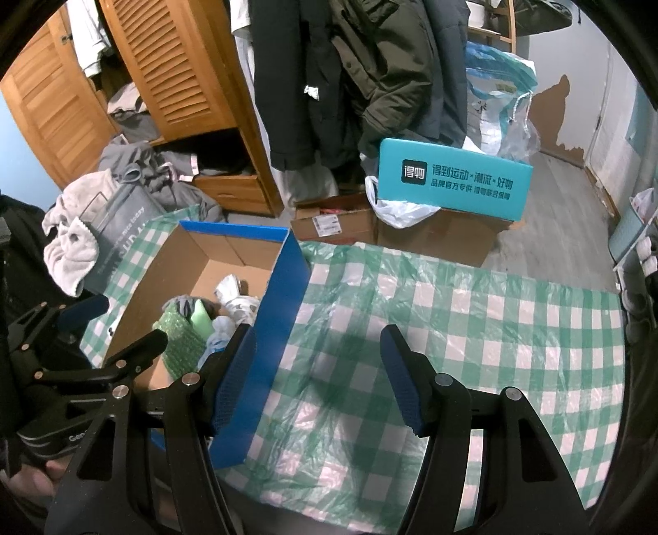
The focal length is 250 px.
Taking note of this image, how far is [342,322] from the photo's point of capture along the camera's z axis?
334 mm

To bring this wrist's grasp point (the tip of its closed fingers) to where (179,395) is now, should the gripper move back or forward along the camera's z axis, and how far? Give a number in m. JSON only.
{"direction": "back", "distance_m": 0.064}

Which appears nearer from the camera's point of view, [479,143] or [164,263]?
[164,263]

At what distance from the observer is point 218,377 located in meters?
0.077

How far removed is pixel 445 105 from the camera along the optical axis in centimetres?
39.1

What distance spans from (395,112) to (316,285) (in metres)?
0.351

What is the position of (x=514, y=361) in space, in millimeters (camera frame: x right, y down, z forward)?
(280, 136, 264)

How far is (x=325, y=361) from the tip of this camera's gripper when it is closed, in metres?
0.199

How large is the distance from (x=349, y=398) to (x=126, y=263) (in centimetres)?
60.4

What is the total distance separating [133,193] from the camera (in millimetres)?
549

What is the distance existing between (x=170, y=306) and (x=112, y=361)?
0.831 feet

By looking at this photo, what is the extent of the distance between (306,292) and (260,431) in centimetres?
21.6

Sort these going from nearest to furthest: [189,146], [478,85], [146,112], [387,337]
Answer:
[387,337] < [478,85] < [146,112] < [189,146]

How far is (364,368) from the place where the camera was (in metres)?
0.304

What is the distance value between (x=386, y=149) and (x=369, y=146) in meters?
0.037

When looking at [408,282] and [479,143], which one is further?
[479,143]

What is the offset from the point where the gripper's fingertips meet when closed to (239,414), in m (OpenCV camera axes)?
(-0.088, 0.127, 0.108)

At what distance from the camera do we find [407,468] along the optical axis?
22.2cm

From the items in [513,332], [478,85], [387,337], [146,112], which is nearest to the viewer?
[387,337]

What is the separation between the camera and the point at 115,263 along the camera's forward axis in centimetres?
53.0

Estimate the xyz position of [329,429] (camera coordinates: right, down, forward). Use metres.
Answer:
(0.014, 0.199, 0.264)

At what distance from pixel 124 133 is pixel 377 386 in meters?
1.392

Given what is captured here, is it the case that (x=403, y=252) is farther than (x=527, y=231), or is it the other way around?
(x=527, y=231)

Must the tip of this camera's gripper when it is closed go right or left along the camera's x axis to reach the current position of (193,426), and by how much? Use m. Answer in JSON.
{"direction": "left", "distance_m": 0.036}

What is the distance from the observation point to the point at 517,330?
0.283 m

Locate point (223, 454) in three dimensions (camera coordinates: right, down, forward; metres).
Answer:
(-0.104, 0.204, 0.206)

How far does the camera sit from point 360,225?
2.520 feet
